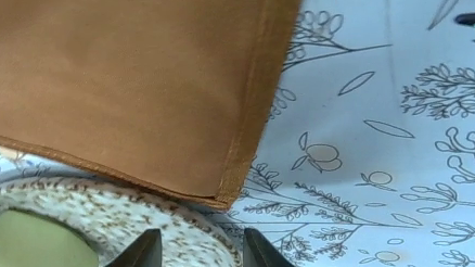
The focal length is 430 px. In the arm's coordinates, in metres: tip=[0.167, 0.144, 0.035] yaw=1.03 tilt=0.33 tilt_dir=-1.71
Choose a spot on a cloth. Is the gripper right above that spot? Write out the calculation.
Cloth: pixel (114, 49)
Going straight down, the gripper lands at: (219, 190)
Error right in the picture ≈ -0.031 m
Error up in the picture ≈ 0.059 m
Picture right, in the arm's axes = (cos(yaw), sin(yaw)) = (cos(1.03), sin(1.03)) = (0.515, 0.857)
Picture up, in the arm's axes = (-sin(yaw), cos(yaw)) = (-0.857, 0.515)
Move = error right × picture right + error up × picture up = -0.031 × (0.515, 0.857) + 0.059 × (-0.857, 0.515) = (-0.067, 0.004) m
New position = tip + move = (0.167, 0.144) + (-0.067, 0.004) = (0.100, 0.148) m
Distance to move = √((-0.067)² + 0.004²) = 0.067 m
Lined up (within 0.02 m)? 0.067 ≥ 0.02, so no
